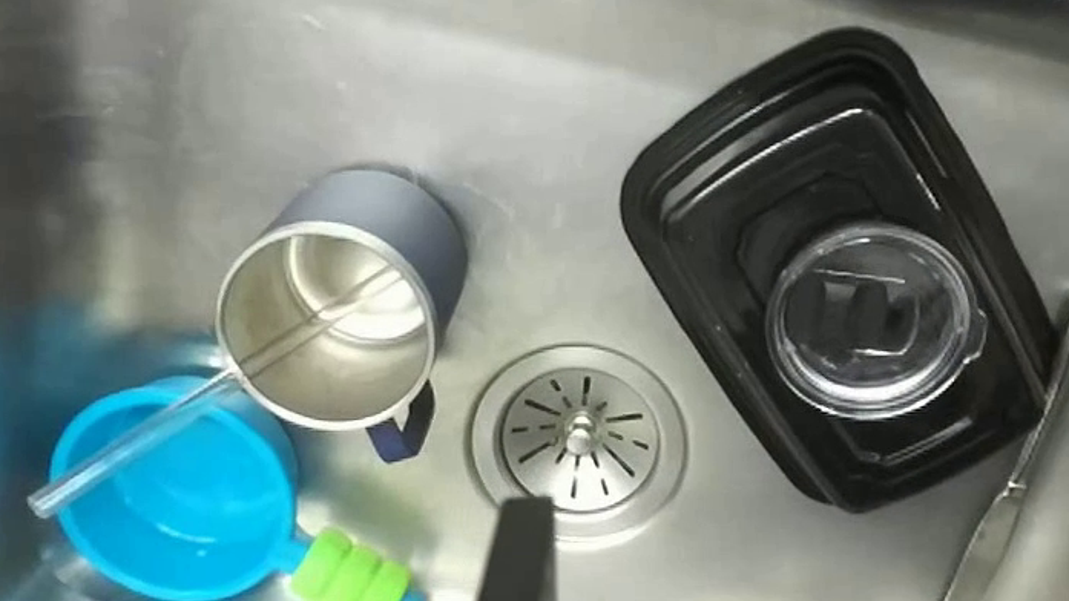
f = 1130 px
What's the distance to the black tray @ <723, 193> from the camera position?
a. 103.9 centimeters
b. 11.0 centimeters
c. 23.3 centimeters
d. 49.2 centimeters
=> d.
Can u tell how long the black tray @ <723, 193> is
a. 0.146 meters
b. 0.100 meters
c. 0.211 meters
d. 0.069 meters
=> c.
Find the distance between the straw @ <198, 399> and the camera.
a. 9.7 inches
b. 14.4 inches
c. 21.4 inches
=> c.
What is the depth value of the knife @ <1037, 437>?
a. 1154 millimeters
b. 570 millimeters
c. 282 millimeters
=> b.
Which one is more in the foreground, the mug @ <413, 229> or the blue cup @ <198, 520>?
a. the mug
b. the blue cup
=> a.
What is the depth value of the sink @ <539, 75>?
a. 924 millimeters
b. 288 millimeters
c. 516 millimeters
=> c.
